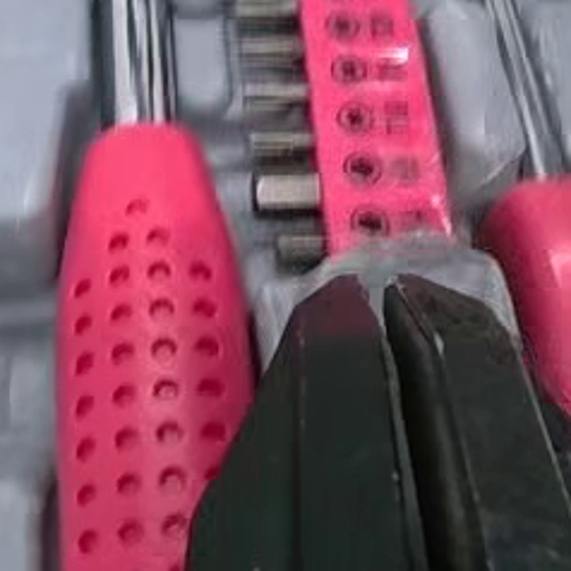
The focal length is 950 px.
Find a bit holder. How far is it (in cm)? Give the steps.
Pixel: (370, 106)
Edge pixels: (310, 111), (431, 94)
Apparent size = √((431 − 310)² + (111 − 94)²) = 122 px
Actual size ≈ 1.6 cm
Distance = focal length × actual size ÷ apparent size = 950 × 1.6 ÷ 122 = 12.5 cm
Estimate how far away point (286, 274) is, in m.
0.11
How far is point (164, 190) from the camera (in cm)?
10.7
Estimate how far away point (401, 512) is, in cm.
6.2
